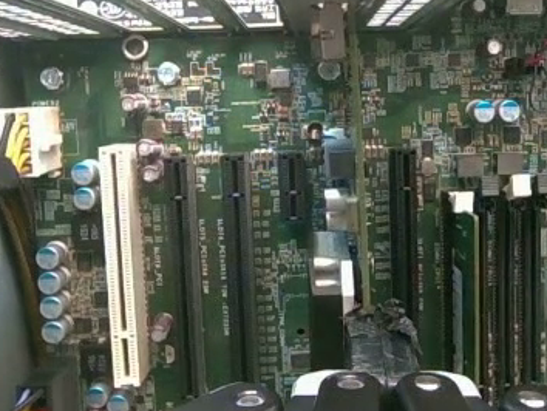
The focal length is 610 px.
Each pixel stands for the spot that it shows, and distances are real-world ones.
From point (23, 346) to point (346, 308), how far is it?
0.14 m

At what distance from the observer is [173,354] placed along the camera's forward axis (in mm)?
241

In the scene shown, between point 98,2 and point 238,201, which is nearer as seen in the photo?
point 98,2

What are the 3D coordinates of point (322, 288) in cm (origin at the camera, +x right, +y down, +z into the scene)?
(1.3, 2.2, 16.3)

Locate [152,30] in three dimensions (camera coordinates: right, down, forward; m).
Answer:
(-0.043, -0.063, 0.218)

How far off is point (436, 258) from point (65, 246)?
138mm

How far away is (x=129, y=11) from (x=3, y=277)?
11.2cm

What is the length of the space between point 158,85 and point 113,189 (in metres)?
0.04

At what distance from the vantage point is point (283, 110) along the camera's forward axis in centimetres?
22.4

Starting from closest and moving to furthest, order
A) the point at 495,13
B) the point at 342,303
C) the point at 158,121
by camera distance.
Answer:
1. the point at 342,303
2. the point at 495,13
3. the point at 158,121

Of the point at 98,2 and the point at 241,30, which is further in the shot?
the point at 241,30

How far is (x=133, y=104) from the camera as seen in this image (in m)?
0.23

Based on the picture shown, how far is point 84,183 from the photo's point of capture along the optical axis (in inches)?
8.89

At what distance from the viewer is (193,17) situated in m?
0.20

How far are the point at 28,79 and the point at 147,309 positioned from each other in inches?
3.71

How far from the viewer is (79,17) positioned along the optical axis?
0.589ft

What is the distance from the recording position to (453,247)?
22.0cm

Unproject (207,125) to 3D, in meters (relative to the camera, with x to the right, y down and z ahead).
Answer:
(-0.024, -0.029, 0.226)

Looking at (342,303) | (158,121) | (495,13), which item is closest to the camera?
(342,303)

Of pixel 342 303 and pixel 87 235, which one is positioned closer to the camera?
pixel 342 303

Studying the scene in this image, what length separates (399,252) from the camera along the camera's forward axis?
22.7 cm

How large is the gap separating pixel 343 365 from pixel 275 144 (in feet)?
0.29

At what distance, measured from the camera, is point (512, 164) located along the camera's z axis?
21.9 cm
